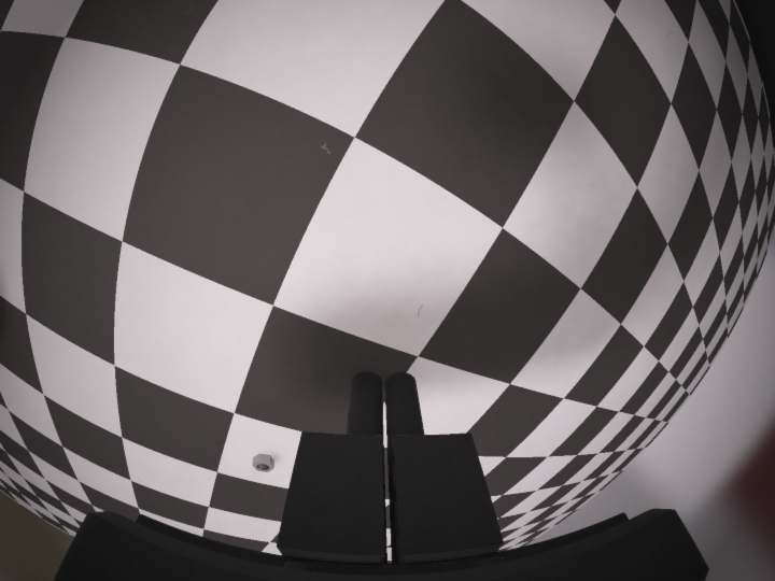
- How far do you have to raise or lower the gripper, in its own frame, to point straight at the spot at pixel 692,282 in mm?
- 24 mm up
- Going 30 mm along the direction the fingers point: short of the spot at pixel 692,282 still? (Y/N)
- Y
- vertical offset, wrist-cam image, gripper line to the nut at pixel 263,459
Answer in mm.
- 46 mm down
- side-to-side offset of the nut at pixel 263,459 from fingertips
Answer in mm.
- 59 mm left
